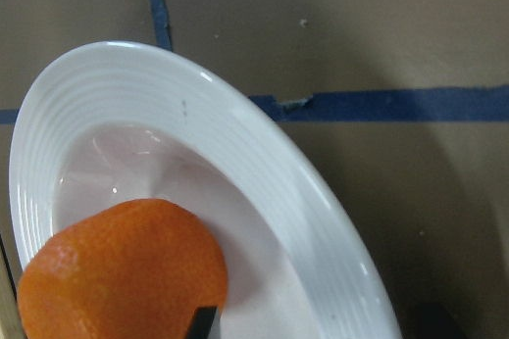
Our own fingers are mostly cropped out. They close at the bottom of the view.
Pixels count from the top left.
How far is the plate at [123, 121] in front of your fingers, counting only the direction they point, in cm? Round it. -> 2 cm
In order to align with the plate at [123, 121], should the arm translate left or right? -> Left
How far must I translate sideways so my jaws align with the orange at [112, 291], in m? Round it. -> Left by 0.07 m
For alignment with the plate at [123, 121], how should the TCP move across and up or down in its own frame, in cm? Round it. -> Left by 7 cm, up by 7 cm
